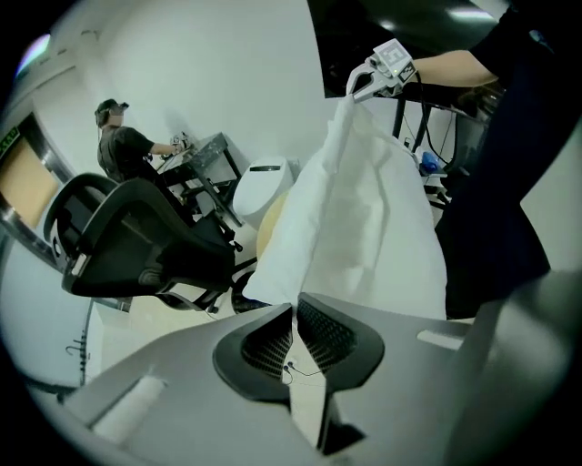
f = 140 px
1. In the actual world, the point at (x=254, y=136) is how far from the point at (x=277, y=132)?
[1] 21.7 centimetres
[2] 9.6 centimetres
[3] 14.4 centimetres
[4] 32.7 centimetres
1
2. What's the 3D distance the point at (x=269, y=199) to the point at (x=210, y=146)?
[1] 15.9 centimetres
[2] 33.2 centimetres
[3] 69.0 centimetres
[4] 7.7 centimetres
3
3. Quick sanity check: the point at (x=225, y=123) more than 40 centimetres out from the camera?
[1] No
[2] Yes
2
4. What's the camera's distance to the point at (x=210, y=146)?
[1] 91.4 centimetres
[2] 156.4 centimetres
1
